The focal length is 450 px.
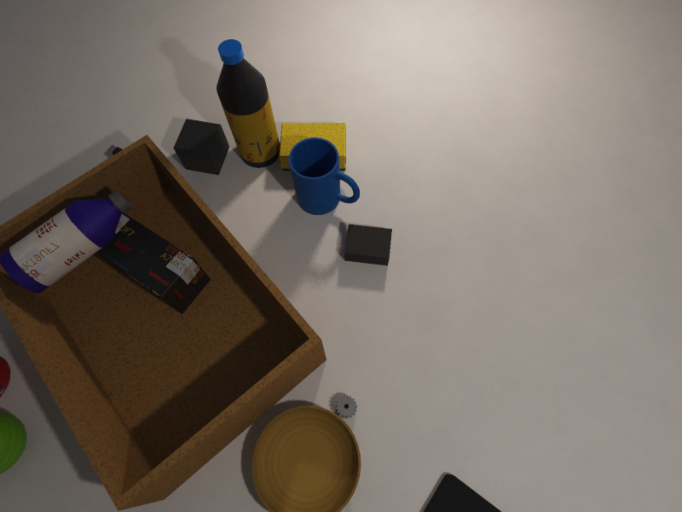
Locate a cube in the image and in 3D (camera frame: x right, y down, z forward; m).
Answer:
(202, 146), at (-0.213, -0.168, 0.697)

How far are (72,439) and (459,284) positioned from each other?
56.0 cm

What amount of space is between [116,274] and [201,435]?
319 mm

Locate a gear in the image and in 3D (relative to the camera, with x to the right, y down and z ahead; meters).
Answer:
[343, 404], at (0.003, 0.188, 0.578)

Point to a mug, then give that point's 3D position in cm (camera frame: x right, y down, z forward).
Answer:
(322,188), at (-2.6, -9.6, 64.2)

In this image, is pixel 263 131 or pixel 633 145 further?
pixel 633 145

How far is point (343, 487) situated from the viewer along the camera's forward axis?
1.786 feet

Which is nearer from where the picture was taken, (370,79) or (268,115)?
(268,115)

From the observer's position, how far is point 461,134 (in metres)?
0.77

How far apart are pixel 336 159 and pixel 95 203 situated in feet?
1.05

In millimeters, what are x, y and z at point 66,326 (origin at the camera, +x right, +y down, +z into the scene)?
(-388, 100, 644)

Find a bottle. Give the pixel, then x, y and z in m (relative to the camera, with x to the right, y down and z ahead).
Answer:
(247,107), at (-0.127, -0.203, 0.620)

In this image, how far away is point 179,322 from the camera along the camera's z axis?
643 mm

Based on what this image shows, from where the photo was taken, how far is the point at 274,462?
56.4cm

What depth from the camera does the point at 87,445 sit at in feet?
1.54

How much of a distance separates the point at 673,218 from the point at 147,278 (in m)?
0.77

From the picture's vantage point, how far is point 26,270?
53.7cm

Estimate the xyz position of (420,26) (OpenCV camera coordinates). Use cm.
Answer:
(15.3, -43.9, 87.1)

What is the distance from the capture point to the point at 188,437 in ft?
1.91

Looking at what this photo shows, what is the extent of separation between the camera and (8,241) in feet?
1.94
